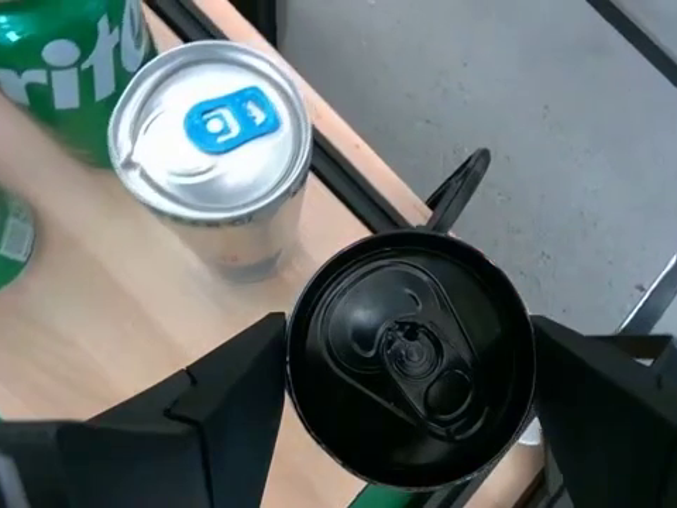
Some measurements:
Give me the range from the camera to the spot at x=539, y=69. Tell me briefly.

Maybe 1.262 meters.

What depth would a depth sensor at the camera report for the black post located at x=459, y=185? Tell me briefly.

0.286 meters, roughly.

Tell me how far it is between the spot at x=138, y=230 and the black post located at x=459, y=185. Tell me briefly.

My estimate is 0.189 meters.

